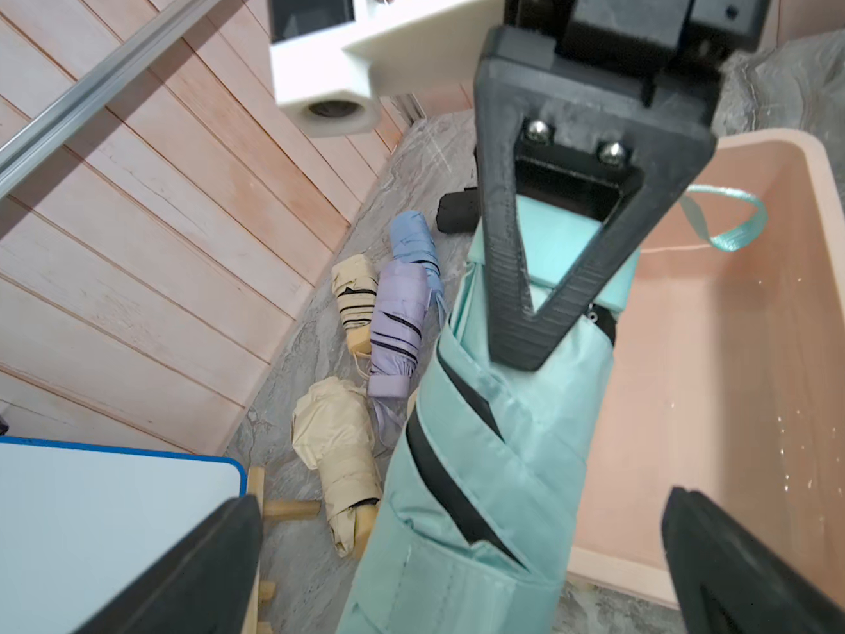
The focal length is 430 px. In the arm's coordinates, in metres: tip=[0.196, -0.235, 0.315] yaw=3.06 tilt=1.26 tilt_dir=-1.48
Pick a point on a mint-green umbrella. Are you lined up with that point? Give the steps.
Mint-green umbrella: pixel (498, 473)
Going straight down, the gripper lands at: (532, 551)
Error right in the image ≈ -0.002 m
Error up in the image ≈ 0.016 m
Image right, in the arm's axes = (cos(yaw), sin(yaw)) = (cos(3.06), sin(3.06)) = (-0.997, 0.082)
Image up, in the arm's axes = (-sin(yaw), cos(yaw)) = (-0.082, -0.997)
Move = error right × image right + error up × image up = -0.002 × (-0.997, 0.082) + 0.016 × (-0.082, -0.997) = (0.001, -0.016) m
New position = tip + move = (0.196, -0.235) + (0.001, -0.016) = (0.197, -0.251) m
Length of the move = √(0.001² + (-0.016)²) = 0.016 m
Lined up (within 0.02 m)? 0.016 < 0.02, so yes
